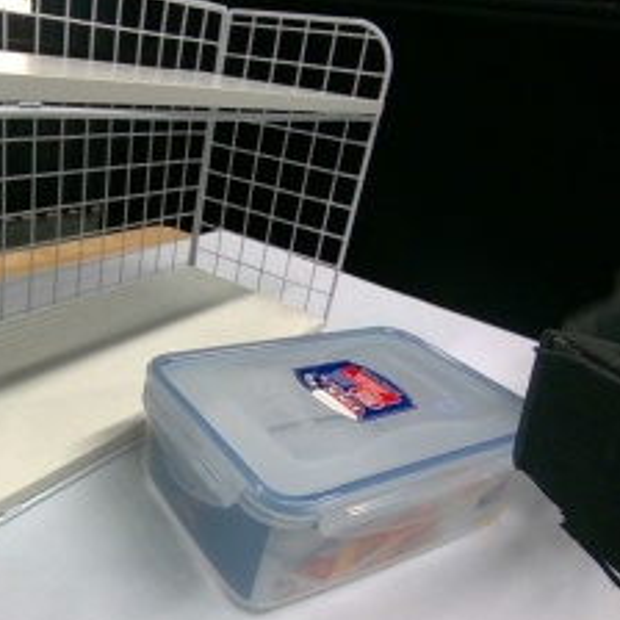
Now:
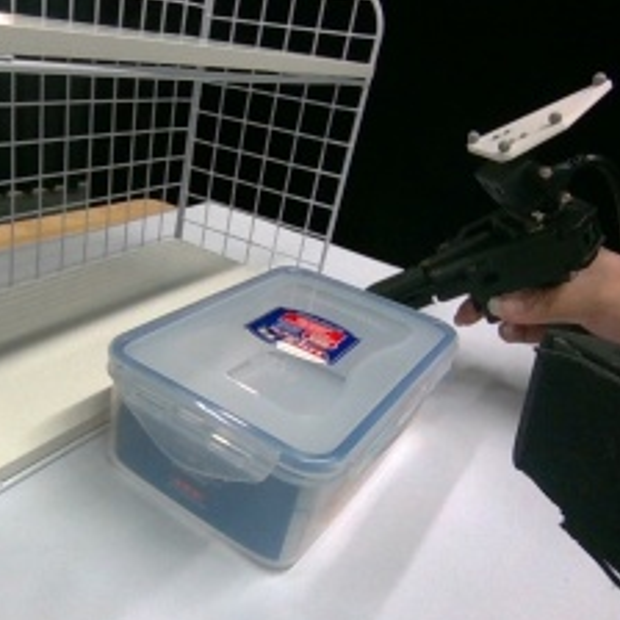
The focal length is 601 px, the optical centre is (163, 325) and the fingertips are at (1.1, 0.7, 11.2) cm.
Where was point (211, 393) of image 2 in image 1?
[216, 419]
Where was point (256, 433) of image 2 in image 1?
[235, 461]
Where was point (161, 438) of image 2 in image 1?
[169, 456]
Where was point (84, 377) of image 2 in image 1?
[101, 402]
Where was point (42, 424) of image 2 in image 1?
[61, 447]
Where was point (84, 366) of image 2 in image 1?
[101, 391]
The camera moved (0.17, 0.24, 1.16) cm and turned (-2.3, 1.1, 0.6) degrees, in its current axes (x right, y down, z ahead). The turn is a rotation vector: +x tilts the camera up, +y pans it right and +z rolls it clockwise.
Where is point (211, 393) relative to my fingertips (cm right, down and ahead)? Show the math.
Match in image 1: (216, 419)
Lens distortion: small
Corrected for the turn = (216, 419) rotated by (2.3, -1.1, -0.6) degrees = (205, 394)
Parallax in x = 205 - 211 = -6 px, too small to triangulate
Depth by eye ≈ 26.0 cm
Right of the camera = (x - centre x) * depth / focal length = (211 - 163) * 26.0 / 601 = 2.1 cm
Down from the camera = (y - centre y) * depth / focal length = (393 - 325) * 26.0 / 601 = 2.9 cm
Offset = (right, down, depth) - fingertips = (2.1, 2.9, 26.0) - (1.1, 0.7, 11.2) = (1.0, 2.2, 14.8) cm
Between the fingers? no
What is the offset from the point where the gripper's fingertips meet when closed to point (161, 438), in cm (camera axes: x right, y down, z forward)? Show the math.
Match in image 1: (169, 456)
Lens distortion: small
Corrected for the turn = (169, 456) rotated by (2.3, -1.1, -0.6) degrees = (159, 431)
Parallax in y = 431 - 438 = -7 px, too small to triangulate
Depth by eye ≈ 27.5 cm
Right of the camera = (x - centre x) * depth / focal length = (161 - 163) * 27.5 / 601 = -0.1 cm
Down from the camera = (y - centre y) * depth / focal length = (438 - 325) * 27.5 / 601 = 5.2 cm
Offset = (right, down, depth) - fingertips = (-0.1, 5.2, 27.5) - (1.1, 0.7, 11.2) = (-1.2, 4.5, 16.3) cm
Between the fingers? no
